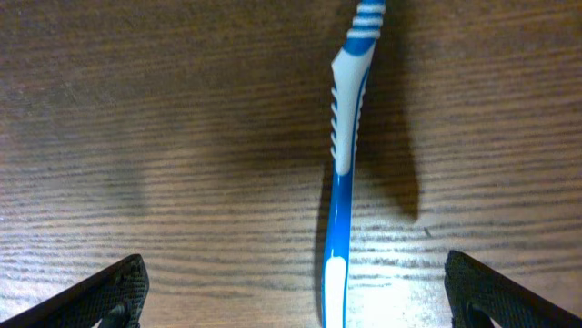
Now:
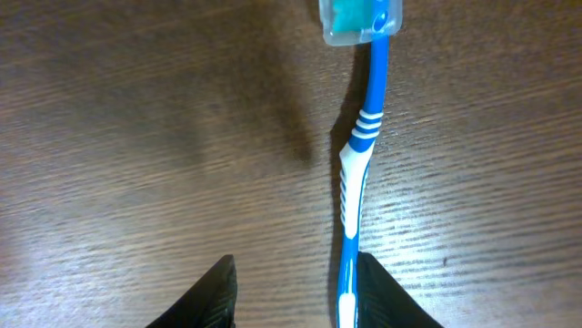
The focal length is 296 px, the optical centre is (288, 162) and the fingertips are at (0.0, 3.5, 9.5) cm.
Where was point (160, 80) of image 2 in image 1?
out of view
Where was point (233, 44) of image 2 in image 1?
out of view
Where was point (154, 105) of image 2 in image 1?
out of view
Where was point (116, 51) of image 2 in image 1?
out of view
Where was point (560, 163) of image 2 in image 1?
[571, 112]
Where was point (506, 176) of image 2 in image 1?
[506, 122]
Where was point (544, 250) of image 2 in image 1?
[549, 228]
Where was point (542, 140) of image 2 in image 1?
[552, 79]
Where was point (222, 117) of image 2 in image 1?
out of view
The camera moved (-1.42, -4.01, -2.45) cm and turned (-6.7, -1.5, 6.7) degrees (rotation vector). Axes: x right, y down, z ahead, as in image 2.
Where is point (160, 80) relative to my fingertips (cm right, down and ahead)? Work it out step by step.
In image 1: out of view, so can't triangulate
Depth by eye ≈ 10.9 cm
Right of the camera = (x − centre x) × depth ÷ focal length = (160 − 288) × 10.9 ÷ 296 = -4.7 cm
Down from the camera = (y − centre y) × depth ÷ focal length = (80 − 162) × 10.9 ÷ 296 = -3.0 cm
Offset = (right, down, depth) − fingertips = (-4.7, -3.0, 10.9) − (0.0, 3.5, 9.5) = (-4.7, -6.5, 1.4) cm
Between the fingers? no
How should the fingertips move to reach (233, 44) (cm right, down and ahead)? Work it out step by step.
In image 1: out of view, so can't triangulate
Depth by eye ≈ 10.4 cm
Right of the camera = (x − centre x) × depth ÷ focal length = (233 − 288) × 10.4 ÷ 296 = -1.9 cm
Down from the camera = (y − centre y) × depth ÷ focal length = (44 − 162) × 10.4 ÷ 296 = -4.1 cm
Offset = (right, down, depth) − fingertips = (-1.9, -4.1, 10.4) − (0.0, 3.5, 9.5) = (-1.9, -7.6, 0.9) cm
Between the fingers? no
